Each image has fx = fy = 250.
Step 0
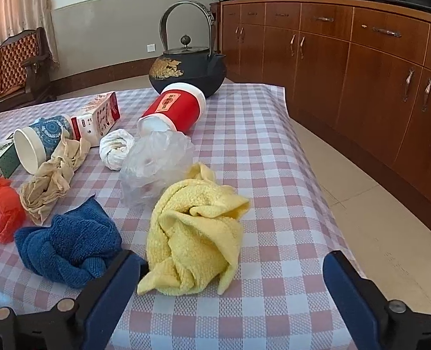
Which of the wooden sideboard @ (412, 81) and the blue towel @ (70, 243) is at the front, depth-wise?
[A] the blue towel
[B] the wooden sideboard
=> A
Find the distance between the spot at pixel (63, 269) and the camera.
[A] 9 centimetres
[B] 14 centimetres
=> B
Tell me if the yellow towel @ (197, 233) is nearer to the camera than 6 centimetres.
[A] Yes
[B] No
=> B
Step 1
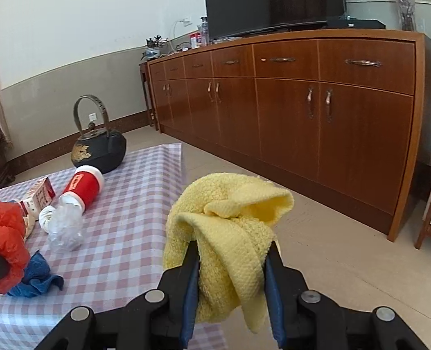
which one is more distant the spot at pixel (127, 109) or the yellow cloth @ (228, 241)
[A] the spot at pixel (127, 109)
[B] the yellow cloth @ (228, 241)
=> A
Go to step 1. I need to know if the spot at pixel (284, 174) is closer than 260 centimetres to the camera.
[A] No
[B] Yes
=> B
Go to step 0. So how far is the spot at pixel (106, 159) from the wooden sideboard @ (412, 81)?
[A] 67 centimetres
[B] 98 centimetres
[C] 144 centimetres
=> B
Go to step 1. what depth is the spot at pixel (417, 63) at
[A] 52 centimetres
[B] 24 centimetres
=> A
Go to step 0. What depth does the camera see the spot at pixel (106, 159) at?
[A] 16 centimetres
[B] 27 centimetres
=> B
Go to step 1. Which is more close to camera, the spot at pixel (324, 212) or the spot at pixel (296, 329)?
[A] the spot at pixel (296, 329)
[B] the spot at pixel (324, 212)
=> A
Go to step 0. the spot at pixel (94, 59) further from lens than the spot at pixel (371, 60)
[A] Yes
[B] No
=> A
